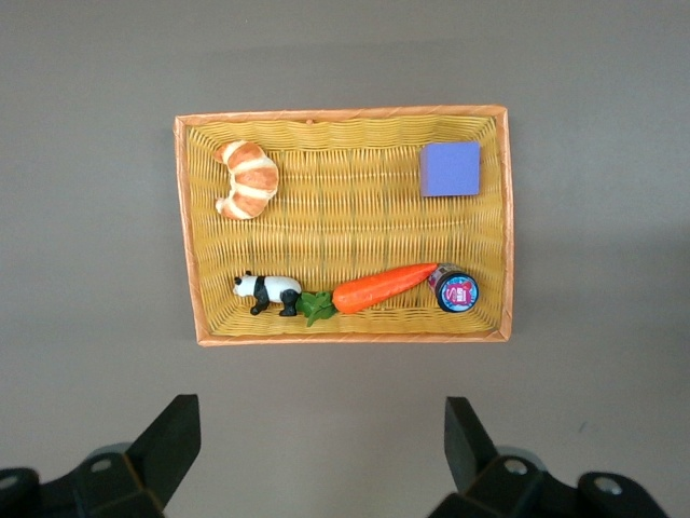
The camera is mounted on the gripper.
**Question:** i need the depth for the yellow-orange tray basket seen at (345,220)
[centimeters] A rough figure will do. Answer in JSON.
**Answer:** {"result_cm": 56}

